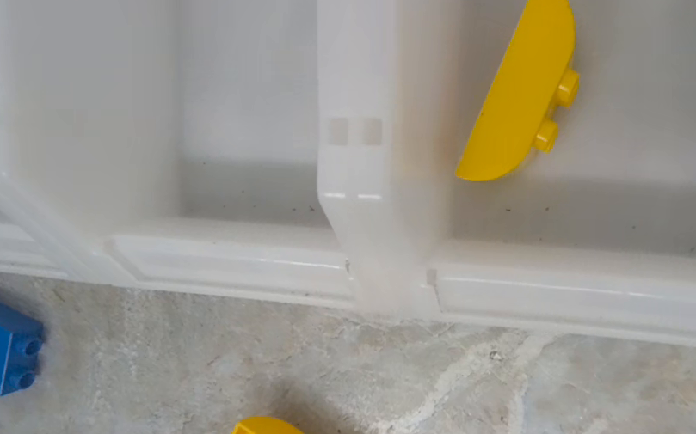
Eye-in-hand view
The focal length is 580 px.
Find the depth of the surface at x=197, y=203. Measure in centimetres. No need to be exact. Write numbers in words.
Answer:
Twenty-seven centimetres
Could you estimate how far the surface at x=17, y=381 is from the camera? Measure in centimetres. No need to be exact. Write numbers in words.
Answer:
Thirty-one centimetres
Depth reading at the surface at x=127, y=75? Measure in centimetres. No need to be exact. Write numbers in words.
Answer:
Twenty-four centimetres
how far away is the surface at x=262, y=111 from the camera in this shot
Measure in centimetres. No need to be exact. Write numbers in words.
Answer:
Twenty-six centimetres
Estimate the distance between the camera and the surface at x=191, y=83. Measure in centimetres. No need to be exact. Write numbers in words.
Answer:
Twenty-seven centimetres
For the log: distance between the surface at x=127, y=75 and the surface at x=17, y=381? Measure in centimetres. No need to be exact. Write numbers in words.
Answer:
Fifteen centimetres
